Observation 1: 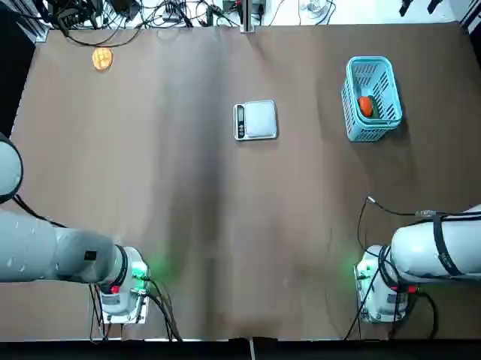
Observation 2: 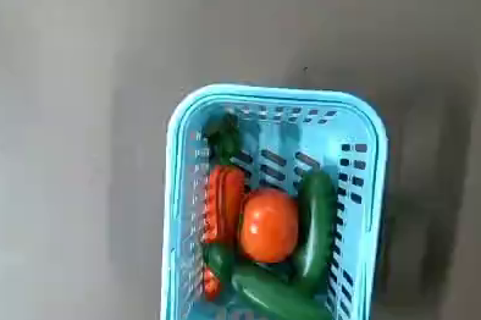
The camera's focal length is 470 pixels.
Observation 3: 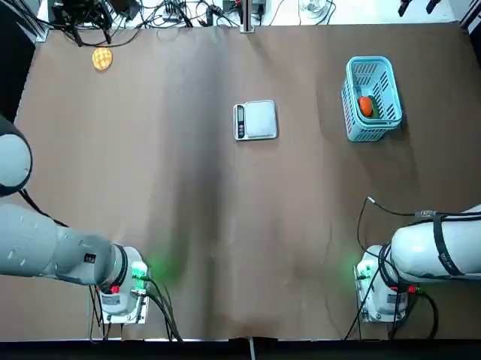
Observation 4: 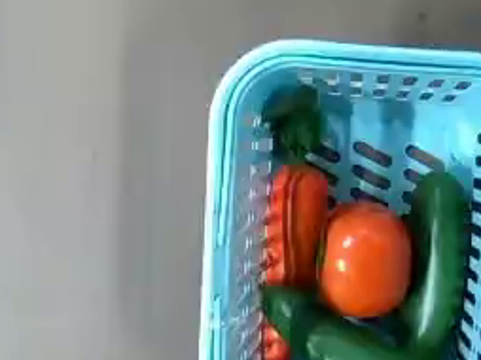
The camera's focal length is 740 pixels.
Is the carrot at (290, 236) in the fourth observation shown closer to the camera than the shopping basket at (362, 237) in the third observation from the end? nope
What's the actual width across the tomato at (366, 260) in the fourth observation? approx. 0.06 m
